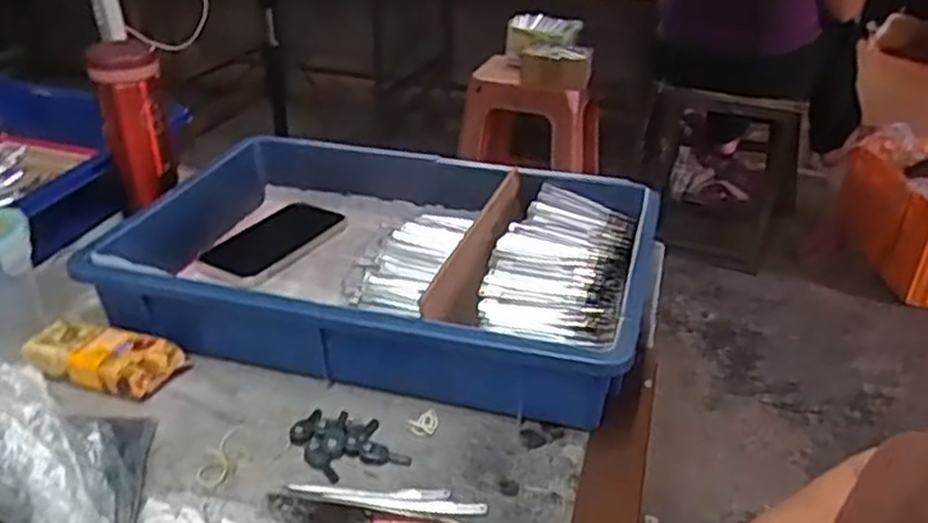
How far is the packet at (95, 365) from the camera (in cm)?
58.4
